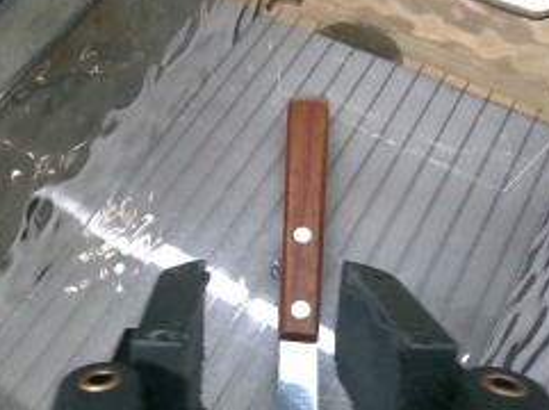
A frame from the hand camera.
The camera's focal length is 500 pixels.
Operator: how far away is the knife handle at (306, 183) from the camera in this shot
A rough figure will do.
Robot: About 18 cm
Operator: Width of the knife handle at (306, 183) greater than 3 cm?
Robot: No
